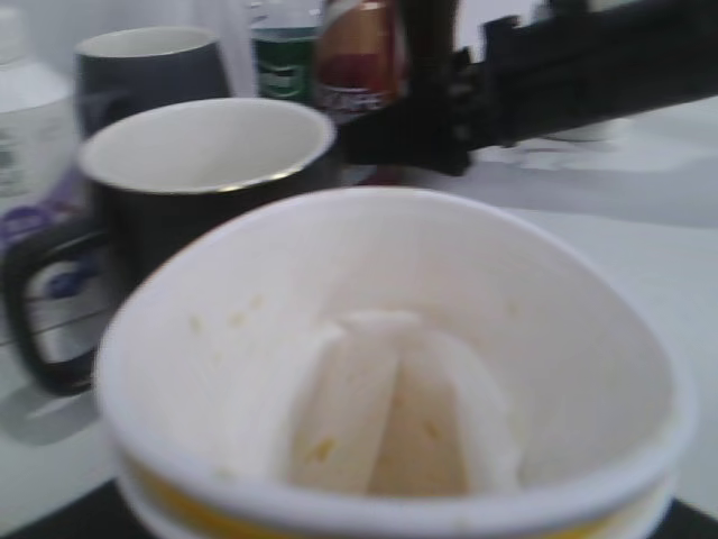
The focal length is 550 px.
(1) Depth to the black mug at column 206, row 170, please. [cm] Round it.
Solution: 20 centimetres
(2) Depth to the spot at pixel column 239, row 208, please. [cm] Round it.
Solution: 15 centimetres
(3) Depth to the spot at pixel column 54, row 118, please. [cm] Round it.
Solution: 20 centimetres
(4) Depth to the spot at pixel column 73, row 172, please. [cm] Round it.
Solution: 21 centimetres
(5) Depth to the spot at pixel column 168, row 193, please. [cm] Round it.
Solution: 14 centimetres
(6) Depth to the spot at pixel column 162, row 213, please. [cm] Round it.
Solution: 15 centimetres
